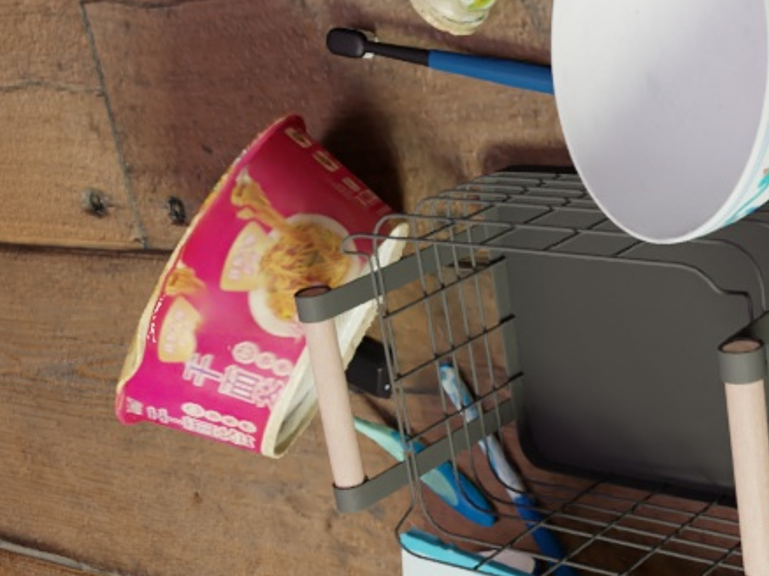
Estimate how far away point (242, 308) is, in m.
0.771
